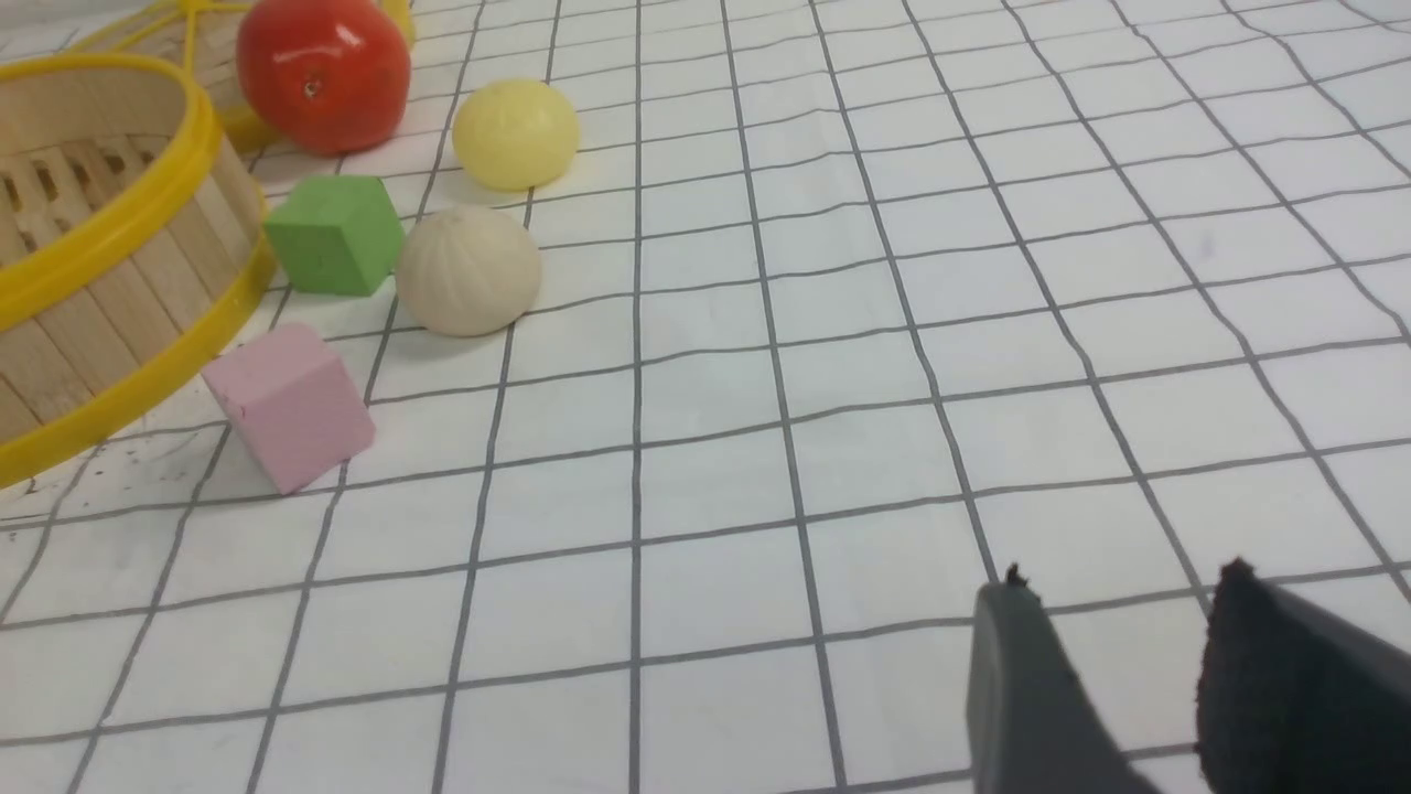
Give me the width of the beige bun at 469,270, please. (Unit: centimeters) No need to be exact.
about 5 centimeters
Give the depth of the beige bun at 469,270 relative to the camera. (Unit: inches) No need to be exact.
about 14 inches
